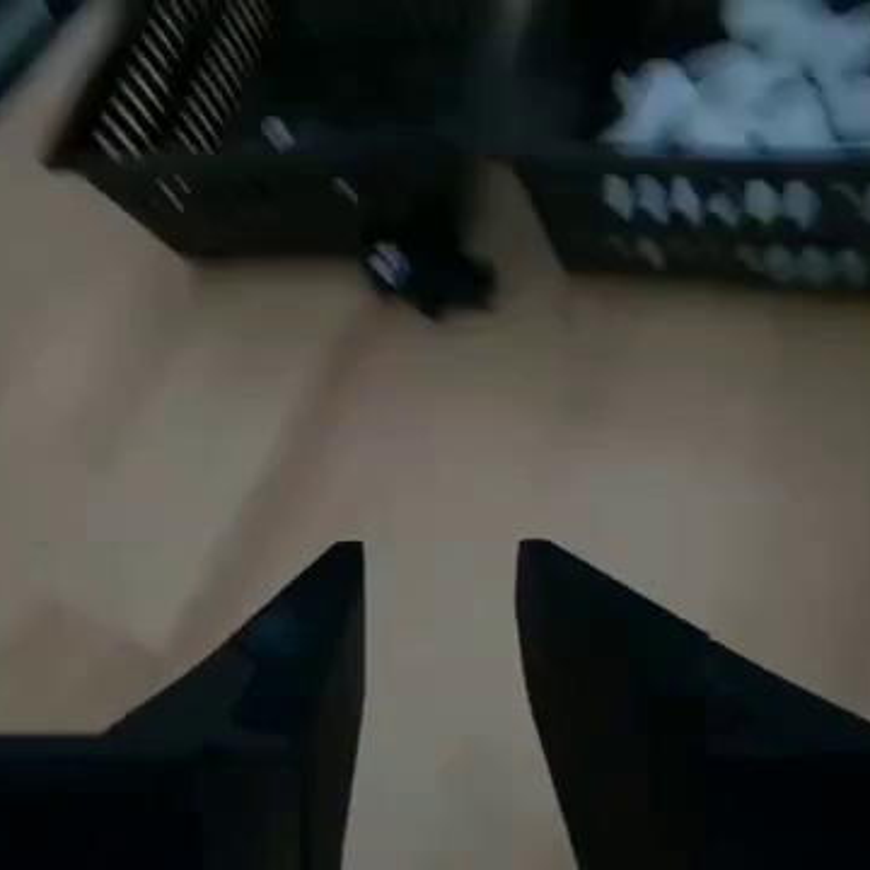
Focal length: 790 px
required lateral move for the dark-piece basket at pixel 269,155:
left
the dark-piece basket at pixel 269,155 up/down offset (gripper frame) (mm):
up 53
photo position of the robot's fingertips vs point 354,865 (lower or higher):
higher
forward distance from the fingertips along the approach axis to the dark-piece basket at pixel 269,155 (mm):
99
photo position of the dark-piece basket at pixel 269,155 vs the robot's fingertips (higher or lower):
higher
